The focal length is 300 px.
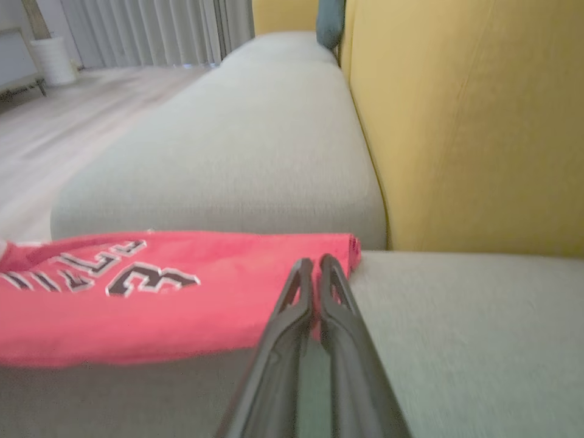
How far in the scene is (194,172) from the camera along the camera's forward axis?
19.81 inches

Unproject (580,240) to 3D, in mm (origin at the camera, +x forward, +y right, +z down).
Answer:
(368, 389, 28)

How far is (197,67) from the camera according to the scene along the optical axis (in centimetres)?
328.3

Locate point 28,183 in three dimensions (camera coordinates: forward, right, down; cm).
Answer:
(131.0, -110.2, -14.8)

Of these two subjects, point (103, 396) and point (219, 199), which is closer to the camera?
point (103, 396)

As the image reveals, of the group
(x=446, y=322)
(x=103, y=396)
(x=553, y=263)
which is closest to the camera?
(x=103, y=396)

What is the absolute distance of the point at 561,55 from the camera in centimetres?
25.8

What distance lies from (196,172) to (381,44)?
45.4 centimetres

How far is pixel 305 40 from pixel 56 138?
149.7 cm

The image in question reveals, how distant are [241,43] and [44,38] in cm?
171.8

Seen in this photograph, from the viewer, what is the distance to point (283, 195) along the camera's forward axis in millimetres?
462

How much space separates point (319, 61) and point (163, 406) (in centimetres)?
137.5

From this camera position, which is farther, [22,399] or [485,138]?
[485,138]

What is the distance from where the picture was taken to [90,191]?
0.50 metres

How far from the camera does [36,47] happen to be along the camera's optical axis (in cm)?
263.8

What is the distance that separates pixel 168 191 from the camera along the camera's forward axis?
0.48m

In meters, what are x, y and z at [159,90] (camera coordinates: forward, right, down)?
(2.529, -1.053, -1.020)

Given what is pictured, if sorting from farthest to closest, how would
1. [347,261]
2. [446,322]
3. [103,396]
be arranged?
1. [347,261]
2. [446,322]
3. [103,396]

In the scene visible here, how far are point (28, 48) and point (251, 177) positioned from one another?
3027 mm

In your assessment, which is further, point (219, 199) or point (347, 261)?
point (219, 199)

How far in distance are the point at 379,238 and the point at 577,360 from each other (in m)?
0.31

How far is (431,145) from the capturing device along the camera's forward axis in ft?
1.17

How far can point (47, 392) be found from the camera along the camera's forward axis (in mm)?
193
